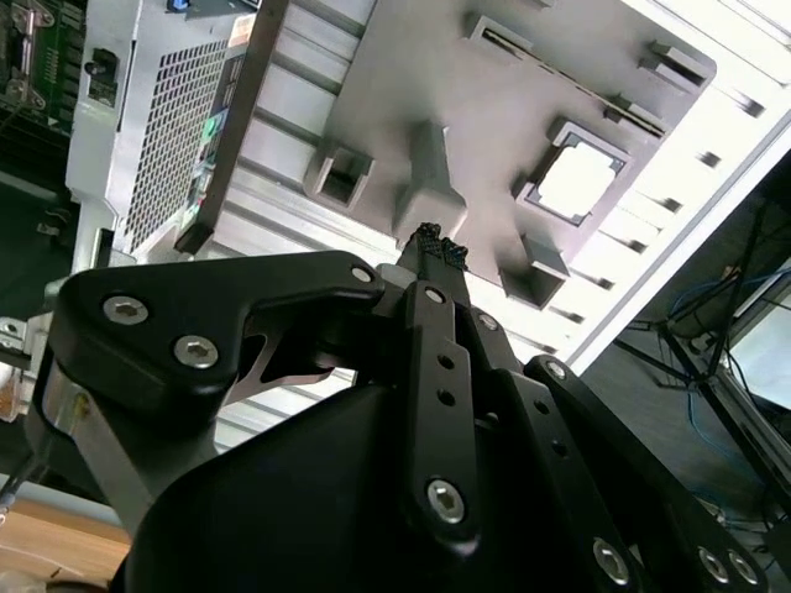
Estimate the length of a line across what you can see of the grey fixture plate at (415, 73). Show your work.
Physical span ≈ 21.6 cm
Edge pixels: (358, 52), (635, 177)
Span in the image = √((635 - 358)² + (177 - 52)²) = 304 px
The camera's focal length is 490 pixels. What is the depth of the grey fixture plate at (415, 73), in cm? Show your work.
Depth = focal length · physical span / span in the image = 490 · 21.6 / 304 = 34.8 cm
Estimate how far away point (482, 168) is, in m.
0.358
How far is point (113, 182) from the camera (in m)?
0.205
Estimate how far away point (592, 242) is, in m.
0.394
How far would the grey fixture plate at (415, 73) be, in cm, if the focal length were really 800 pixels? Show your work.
Depth = focal length · physical span / span in the image = 800 · 21.6 / 304 = 56.8 cm
